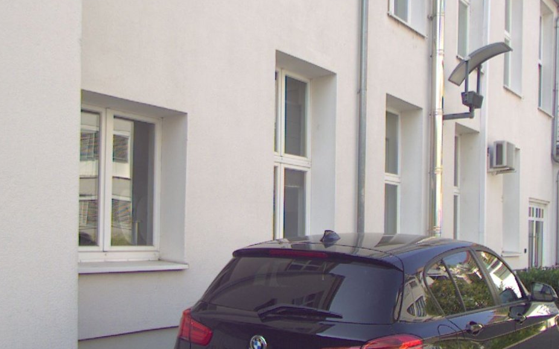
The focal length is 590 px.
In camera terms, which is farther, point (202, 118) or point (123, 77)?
point (202, 118)

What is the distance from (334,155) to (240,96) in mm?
2040

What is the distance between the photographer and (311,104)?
27.7ft

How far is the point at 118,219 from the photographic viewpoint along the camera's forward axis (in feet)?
20.9

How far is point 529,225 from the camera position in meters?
16.4

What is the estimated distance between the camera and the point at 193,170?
6.01 metres

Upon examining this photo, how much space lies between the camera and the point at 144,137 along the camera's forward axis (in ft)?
20.4

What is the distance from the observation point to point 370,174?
29.8 ft

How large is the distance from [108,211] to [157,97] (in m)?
1.14

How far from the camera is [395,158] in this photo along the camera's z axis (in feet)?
34.8

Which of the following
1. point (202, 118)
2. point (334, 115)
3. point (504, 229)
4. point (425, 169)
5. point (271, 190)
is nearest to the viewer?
point (202, 118)

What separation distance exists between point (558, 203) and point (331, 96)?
37.9 feet

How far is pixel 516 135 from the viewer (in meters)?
15.1

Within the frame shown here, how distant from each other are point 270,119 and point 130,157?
1.86m

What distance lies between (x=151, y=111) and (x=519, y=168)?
38.4ft

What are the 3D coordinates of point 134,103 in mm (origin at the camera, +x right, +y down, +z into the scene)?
(-1391, -655, 5656)

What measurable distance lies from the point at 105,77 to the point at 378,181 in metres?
5.16

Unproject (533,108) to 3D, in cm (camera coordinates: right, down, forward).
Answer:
(651, -161, 1637)

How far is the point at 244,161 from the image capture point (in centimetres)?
670

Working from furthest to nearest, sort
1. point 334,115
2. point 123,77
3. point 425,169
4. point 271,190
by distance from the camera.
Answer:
point 425,169, point 334,115, point 271,190, point 123,77

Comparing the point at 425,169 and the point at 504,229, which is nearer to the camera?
the point at 425,169

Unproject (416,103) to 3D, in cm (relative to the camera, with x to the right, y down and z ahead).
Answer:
(227, -112, 1045)

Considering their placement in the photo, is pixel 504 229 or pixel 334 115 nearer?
pixel 334 115
